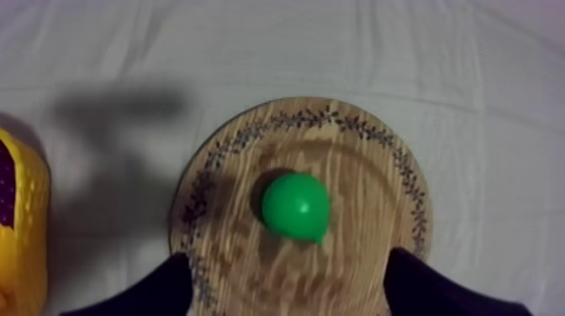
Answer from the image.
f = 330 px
Estimate how far from the lens point [71, 108] is. Answer in centimetres. Just the number.

32.5

Estimate how far from the lens point [193, 76] is. Answer in centimetres. Just the number.

36.9

Estimate how far from the lens point [325, 134] is. Answer in centimetres. Just the number.

38.5

Estimate how far from the lens point [434, 123] is. Answer in centimetres. Just the number.

43.2

Estimate how far from the lens point [352, 86] is. Answer in centimetres. Just the number.

41.0

Estimate how far from the lens point [261, 13] is. Answer in centimetres. Just the number.

39.3

Is distance camera to point [128, 117] smaller than 50 centimetres? (Y/N)

Y

